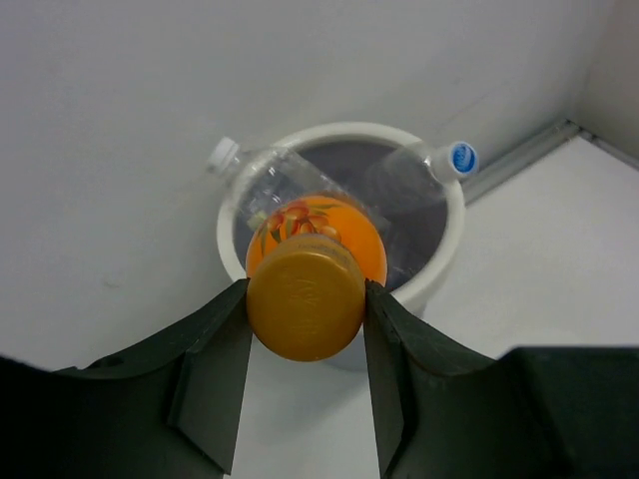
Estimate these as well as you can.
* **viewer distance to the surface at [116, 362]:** 7.2 cm.
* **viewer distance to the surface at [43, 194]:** 36.7 cm.
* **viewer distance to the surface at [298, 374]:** 58.6 cm.
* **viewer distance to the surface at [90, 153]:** 36.5 cm.
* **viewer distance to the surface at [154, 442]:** 6.5 cm.
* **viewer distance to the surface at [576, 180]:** 69.8 cm.
